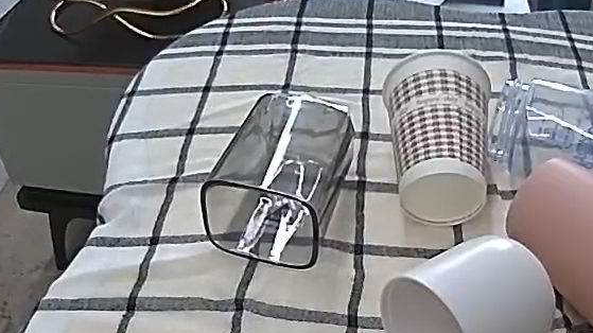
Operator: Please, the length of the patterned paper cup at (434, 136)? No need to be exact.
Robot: Probably 8 cm.
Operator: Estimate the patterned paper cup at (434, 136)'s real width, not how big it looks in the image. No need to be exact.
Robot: It's about 5 cm across.
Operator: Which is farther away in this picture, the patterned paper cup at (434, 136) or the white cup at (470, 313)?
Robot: That would be the patterned paper cup.
